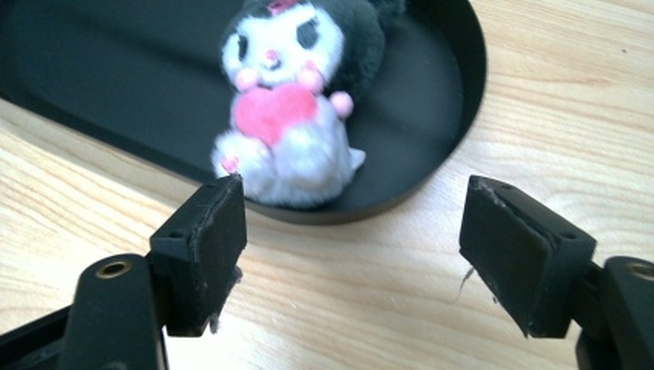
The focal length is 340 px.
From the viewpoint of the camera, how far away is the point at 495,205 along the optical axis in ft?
0.275

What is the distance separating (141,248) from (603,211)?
0.732ft

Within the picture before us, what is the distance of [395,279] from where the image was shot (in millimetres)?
153

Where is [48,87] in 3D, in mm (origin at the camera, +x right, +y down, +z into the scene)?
(-161, -57, 192)

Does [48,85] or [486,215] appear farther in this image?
[48,85]

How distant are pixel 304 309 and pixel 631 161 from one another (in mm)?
174

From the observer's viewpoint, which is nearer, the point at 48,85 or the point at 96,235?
the point at 96,235

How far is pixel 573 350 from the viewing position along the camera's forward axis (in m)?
0.140

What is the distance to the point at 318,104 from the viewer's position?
12.9cm

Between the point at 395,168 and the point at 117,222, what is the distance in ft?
0.467

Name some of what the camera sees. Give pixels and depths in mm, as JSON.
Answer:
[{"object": "plush toy", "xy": [287, 116], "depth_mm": 124}]

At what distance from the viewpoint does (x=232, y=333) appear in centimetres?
15.0

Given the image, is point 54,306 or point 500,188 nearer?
point 500,188

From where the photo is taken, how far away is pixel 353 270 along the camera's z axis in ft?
0.508

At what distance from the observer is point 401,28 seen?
0.632 ft

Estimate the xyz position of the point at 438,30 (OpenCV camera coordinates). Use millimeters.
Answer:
(64, -88, 188)

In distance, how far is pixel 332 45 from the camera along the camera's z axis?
0.442 feet
